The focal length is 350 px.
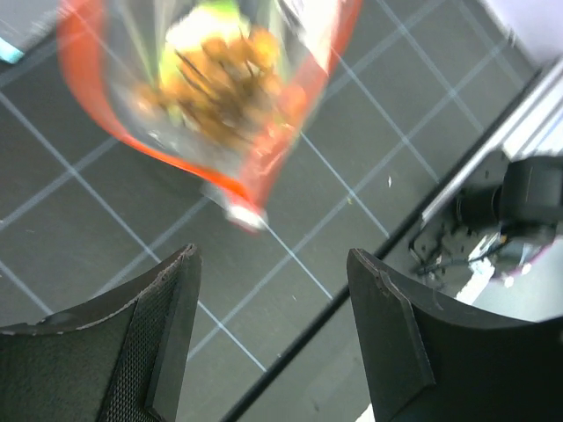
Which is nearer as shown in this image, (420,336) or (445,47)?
(420,336)

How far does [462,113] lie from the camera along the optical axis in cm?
47.0

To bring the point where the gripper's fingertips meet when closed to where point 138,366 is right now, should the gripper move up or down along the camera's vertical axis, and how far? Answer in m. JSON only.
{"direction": "down", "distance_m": 0.019}

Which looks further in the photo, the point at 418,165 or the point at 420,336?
the point at 418,165

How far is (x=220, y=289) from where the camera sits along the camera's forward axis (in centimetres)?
36.9

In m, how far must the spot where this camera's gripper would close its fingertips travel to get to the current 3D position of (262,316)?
0.248

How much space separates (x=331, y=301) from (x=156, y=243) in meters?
0.205

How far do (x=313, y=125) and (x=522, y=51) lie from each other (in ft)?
1.186

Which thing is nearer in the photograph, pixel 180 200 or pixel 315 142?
pixel 180 200

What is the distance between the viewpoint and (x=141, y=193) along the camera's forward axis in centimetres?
35.7

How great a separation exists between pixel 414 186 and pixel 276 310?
9.19 inches

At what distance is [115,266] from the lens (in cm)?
34.5

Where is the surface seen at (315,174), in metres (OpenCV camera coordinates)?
(0.039, -0.045, 0.407)

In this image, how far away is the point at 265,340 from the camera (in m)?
0.376

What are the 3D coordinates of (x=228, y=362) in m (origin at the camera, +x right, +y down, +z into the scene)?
(-0.057, 0.159, 0.364)

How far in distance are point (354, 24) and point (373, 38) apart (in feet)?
0.098

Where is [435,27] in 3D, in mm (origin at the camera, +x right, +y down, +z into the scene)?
(211, -255, 470)

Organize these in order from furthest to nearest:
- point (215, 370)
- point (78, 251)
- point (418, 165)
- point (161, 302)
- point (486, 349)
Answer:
point (418, 165) → point (215, 370) → point (78, 251) → point (161, 302) → point (486, 349)

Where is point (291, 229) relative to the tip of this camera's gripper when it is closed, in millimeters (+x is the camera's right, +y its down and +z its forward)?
(14, 1, 245)

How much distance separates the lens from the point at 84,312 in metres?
0.078

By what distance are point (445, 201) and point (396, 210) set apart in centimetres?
6.8

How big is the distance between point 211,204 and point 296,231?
0.100 m

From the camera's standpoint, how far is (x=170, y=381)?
10.6cm

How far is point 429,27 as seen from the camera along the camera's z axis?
46.8cm

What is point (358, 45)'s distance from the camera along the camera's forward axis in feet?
1.434

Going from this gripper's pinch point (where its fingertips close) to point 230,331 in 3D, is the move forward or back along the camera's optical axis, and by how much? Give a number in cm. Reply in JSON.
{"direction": "forward", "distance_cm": 21.8}

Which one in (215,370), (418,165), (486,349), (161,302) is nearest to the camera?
(486,349)
